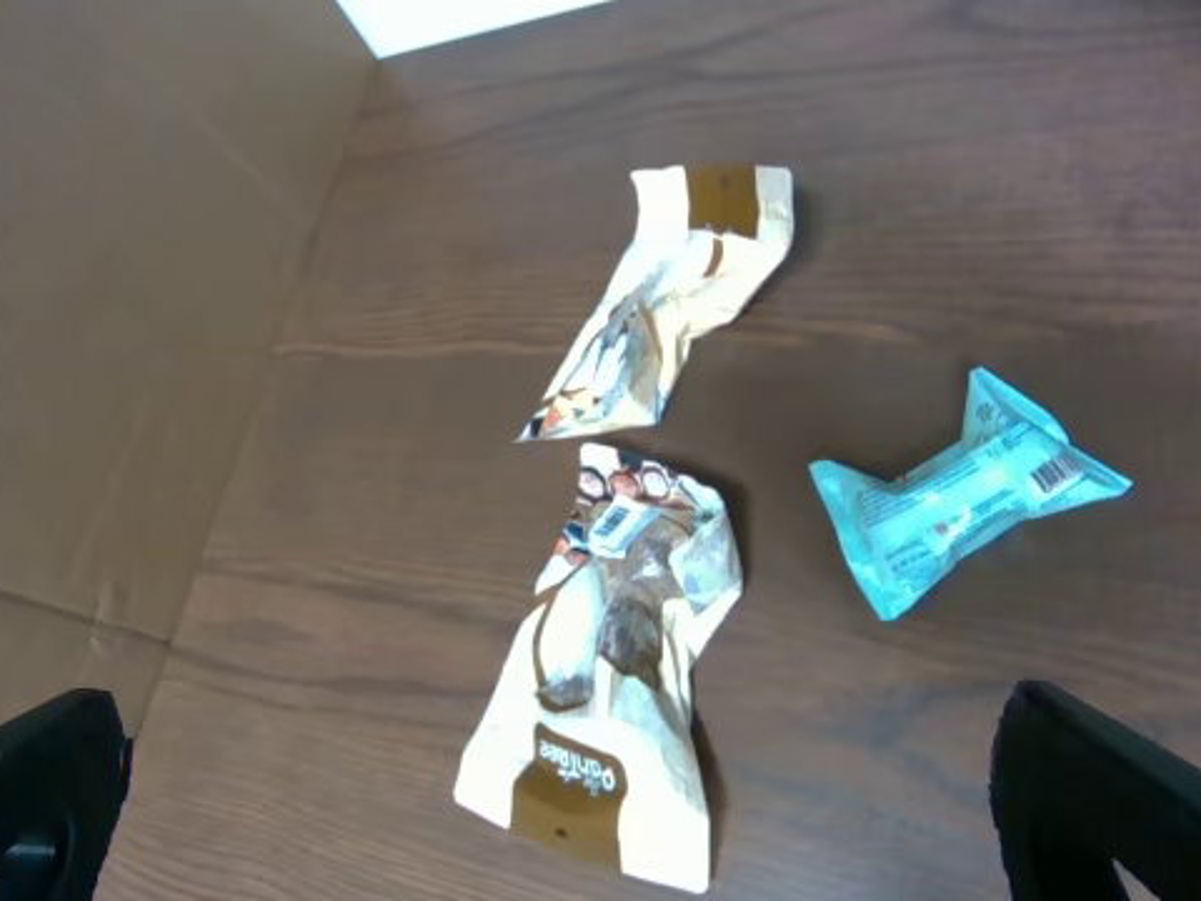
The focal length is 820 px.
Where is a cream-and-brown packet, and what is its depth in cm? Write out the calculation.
Pixel: (711, 241)
Opposite edges: (618, 427), (729, 167)
Size in the image = sqrt((729 - 618)^2 + (427 - 167)^2) = 283 px
Actual size: about 17.7 cm
Depth = focal length * actual size / size in the image = 820 * 17.7 / 283 = 51.3 cm
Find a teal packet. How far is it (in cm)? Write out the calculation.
Pixel: (1012, 476)
Opposite edges: (842, 544), (1059, 425)
Size in the image = sqrt((1059 - 842)^2 + (544 - 425)^2) = 247 px
Actual size: about 11.3 cm
Depth = focal length * actual size / size in the image = 820 * 11.3 / 247 = 37.5 cm
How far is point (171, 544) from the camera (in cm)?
62.7
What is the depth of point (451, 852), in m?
0.464
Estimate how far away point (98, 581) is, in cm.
57.5
